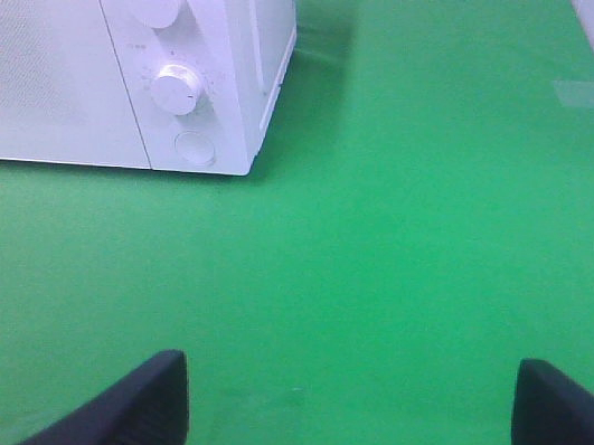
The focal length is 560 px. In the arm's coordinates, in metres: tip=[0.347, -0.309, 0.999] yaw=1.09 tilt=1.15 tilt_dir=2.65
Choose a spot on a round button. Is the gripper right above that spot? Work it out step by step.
Round button: at (176, 88)
Where the gripper would land: below the image
Offset right in the image ≈ -0.131 m
Offset up in the image ≈ 0.338 m
Image right, in the arm's axes = (cos(yaw), sin(yaw)) = (cos(1.09), sin(1.09)) = (0.462, 0.887)
Image up, in the arm's axes = (-sin(yaw), cos(yaw)) = (-0.887, 0.462)
Move = offset right × image right + offset up × image up = -0.131 × (0.462, 0.887) + 0.338 × (-0.887, 0.462) = (-0.360, 0.040) m
Goal = tip + move = (0.347, -0.309) + (-0.360, 0.040) = (-0.013, -0.269) m
Distance to move = √((-0.360)² + 0.040²) = 0.362 m
Lined up (within 0.02 m)? 0.362 ≥ 0.02, so no
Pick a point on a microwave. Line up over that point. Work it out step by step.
Microwave: at (149, 84)
Where the gripper would land: below the image
Offset right in the image ≈ -0.156 m
Offset up in the image ≈ 0.354 m
Image right, in the arm's axes = (cos(yaw), sin(yaw)) = (cos(1.09), sin(1.09)) = (0.462, 0.887)
Image up, in the arm's axes = (-sin(yaw), cos(yaw)) = (-0.887, 0.462)
Move = offset right × image right + offset up × image up = -0.156 × (0.462, 0.887) + 0.354 × (-0.887, 0.462) = (-0.386, 0.025) m
Goal = tip + move = (0.347, -0.309) + (-0.386, 0.025) = (-0.039, -0.284) m
Distance to move = √((-0.386)² + 0.025²) = 0.387 m
Already lined up (within 0.02 m)? 0.387 ≥ 0.02, so no
